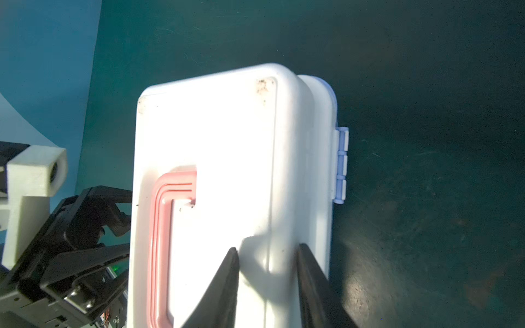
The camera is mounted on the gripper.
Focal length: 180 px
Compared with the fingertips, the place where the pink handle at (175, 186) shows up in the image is higher.
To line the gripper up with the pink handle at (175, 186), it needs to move 6 centimeters to the left.
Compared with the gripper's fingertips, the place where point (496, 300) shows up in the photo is lower.
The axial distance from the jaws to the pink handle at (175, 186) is 4 centimeters.
